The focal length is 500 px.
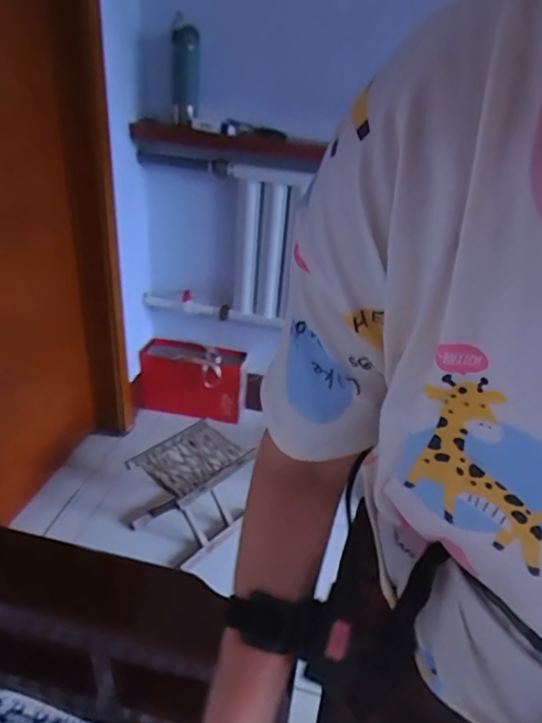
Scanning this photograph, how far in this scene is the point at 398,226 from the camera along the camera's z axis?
216 millimetres

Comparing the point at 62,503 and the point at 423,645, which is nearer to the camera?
the point at 423,645

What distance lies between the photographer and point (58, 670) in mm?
627

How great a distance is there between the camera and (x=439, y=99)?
0.640 feet

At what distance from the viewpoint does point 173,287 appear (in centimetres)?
180.3

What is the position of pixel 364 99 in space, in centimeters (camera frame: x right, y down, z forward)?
(4.1, -11.6, 22.2)

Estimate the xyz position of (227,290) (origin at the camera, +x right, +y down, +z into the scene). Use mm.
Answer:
(-151, -246, 1743)

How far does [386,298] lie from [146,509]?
1440 millimetres

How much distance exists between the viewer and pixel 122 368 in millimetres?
1840

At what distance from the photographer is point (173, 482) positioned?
51.57 inches

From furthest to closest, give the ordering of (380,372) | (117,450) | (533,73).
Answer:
(117,450) > (380,372) > (533,73)

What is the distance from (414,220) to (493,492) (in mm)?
140

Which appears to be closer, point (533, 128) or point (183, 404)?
point (533, 128)

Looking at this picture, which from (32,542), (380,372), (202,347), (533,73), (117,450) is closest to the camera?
(533,73)

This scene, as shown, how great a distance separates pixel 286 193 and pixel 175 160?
0.362 meters

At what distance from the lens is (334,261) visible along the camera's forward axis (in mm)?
246

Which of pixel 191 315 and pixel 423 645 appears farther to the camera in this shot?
pixel 191 315

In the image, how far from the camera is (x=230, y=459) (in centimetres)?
139.3

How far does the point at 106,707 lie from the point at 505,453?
26.11 inches

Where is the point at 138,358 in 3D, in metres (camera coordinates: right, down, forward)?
(-0.491, -0.010, 1.862)

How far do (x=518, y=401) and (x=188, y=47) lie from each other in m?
1.531

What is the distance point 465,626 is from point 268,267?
1368 millimetres

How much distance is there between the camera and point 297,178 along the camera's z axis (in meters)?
1.550
